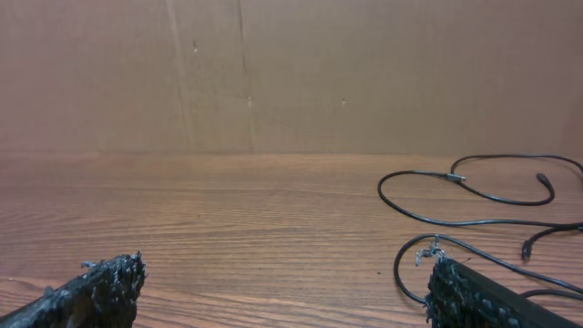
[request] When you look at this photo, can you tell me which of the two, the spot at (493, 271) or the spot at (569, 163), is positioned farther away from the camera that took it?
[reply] The spot at (569, 163)
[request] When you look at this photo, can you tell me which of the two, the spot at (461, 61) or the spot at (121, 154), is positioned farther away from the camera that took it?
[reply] The spot at (121, 154)
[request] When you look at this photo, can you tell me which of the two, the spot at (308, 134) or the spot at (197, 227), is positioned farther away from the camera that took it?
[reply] The spot at (308, 134)
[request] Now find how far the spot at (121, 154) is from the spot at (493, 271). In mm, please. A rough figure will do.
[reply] Roughly 730 mm
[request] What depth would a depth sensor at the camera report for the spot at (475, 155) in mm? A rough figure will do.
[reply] Roughly 588 mm
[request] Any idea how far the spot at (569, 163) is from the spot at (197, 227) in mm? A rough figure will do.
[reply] Roughly 662 mm
